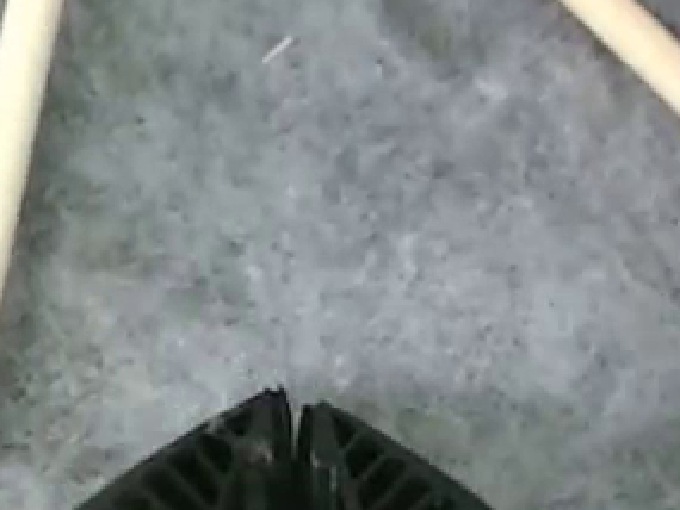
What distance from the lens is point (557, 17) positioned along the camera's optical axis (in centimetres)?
12.6

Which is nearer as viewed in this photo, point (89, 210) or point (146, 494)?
point (146, 494)

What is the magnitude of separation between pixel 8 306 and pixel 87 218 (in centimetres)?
1.4

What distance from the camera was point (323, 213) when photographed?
0.128 meters

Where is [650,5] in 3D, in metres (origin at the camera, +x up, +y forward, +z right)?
(0.030, 0.127, 0.037)

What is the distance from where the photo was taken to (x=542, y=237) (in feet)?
0.423

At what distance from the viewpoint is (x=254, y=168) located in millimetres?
127

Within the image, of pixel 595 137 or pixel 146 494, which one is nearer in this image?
pixel 146 494

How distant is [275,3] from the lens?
0.125 m

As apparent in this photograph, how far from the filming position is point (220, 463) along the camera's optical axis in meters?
0.115

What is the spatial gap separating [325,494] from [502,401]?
2.9cm

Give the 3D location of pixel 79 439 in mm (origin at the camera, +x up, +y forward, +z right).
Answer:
(-22, 129, -31)

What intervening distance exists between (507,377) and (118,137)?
2.15 inches

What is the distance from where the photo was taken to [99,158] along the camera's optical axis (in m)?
0.126

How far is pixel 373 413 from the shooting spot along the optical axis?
5.13 inches

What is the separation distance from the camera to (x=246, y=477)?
110mm

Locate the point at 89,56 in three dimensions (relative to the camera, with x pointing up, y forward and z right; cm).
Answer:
(2.3, 12.5, -2.9)

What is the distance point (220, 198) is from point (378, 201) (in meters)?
0.019
